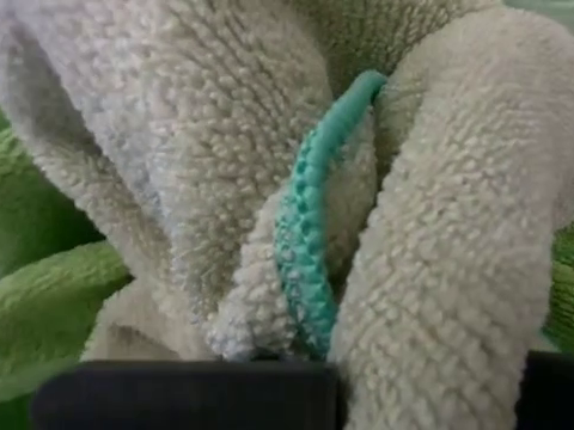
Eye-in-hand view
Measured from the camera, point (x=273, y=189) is 6.5 centimetres away.
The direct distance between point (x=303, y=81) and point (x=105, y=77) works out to 3.3 centimetres.
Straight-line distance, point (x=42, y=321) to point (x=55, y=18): 6.8 centimetres.
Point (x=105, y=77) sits 6.7 centimetres from the camera.
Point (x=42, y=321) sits 9.7 centimetres from the camera.
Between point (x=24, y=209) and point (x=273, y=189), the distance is 7.2 centimetres.
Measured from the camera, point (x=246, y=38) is 6.5 centimetres away.
